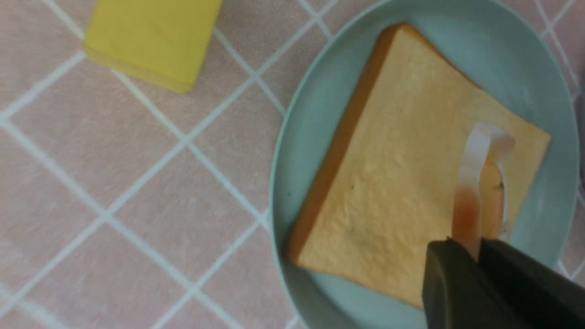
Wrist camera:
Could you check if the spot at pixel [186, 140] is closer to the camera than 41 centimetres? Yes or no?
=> yes
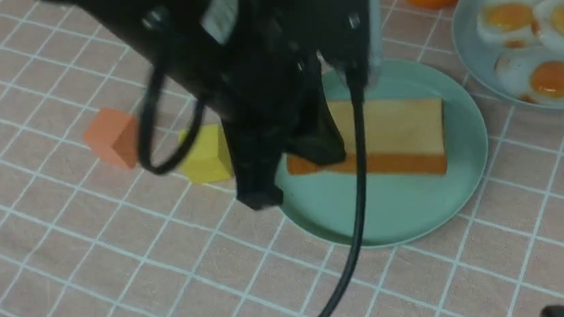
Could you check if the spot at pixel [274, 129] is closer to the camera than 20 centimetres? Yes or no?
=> no
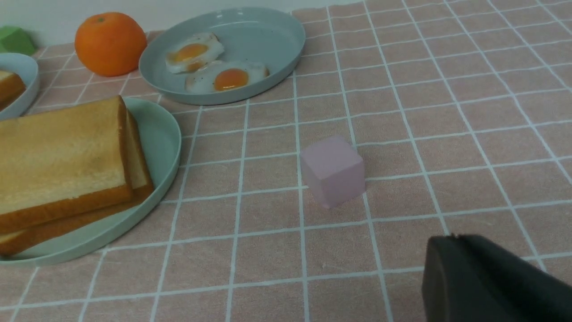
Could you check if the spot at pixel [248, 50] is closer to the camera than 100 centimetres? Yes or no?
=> yes
